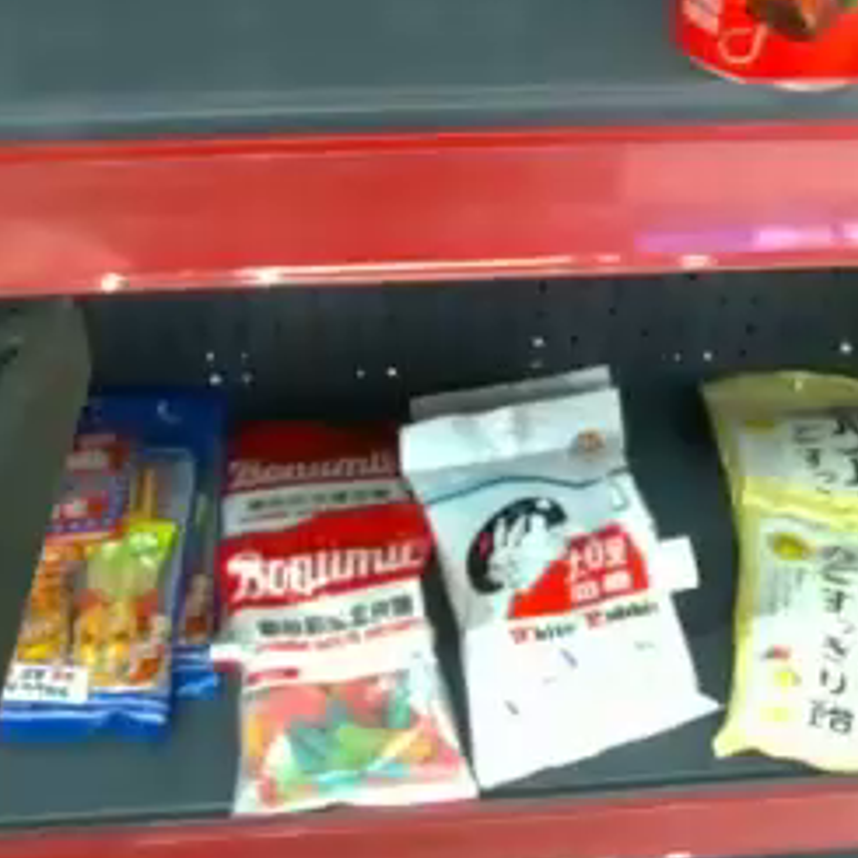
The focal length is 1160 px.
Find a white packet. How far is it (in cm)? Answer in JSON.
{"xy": [572, 646], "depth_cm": 63.7}
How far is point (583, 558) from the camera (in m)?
0.661
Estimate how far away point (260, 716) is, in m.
0.619
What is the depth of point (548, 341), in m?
0.775
